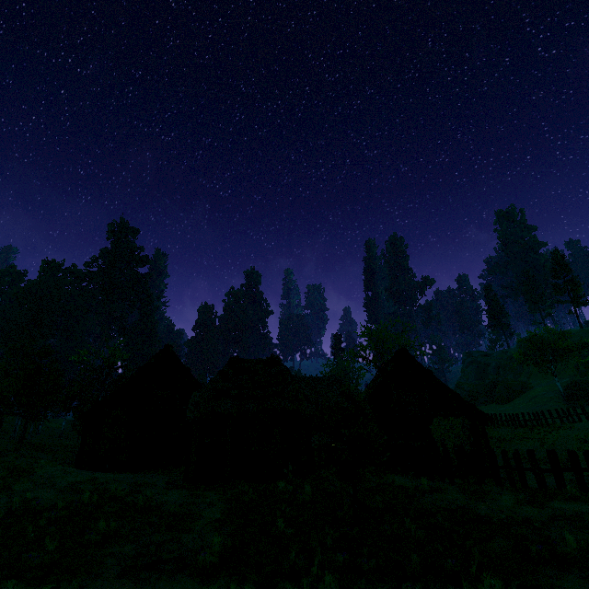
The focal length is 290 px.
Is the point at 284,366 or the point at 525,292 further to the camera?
the point at 525,292

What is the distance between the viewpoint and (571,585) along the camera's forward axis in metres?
5.26

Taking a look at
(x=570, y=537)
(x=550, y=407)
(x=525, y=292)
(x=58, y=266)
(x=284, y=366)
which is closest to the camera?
(x=570, y=537)

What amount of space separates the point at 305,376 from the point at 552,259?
56596mm

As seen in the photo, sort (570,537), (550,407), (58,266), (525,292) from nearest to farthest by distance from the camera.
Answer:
(570,537), (550,407), (525,292), (58,266)

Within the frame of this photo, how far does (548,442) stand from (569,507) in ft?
68.2

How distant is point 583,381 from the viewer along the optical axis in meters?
39.5

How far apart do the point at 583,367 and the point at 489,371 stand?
18601 millimetres

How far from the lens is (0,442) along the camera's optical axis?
1019 inches

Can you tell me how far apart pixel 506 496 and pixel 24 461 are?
27.5 meters

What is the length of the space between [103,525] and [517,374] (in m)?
72.5

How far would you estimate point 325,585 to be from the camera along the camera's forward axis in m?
5.10

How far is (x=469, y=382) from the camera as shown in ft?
217

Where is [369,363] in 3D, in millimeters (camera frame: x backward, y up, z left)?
(-48719, -11495, -12408)

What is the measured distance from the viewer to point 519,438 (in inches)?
1039

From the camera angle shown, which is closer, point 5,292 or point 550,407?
point 550,407

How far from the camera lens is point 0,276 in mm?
78188

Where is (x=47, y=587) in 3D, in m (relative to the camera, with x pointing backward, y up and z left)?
(-5.27, -5.25, 4.42)

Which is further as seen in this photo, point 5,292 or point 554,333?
point 5,292

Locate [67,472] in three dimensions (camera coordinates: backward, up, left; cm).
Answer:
(-1337, -808, 1030)

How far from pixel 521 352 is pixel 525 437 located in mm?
19854

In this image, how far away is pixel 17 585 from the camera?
545cm

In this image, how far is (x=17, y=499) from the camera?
8.94 metres
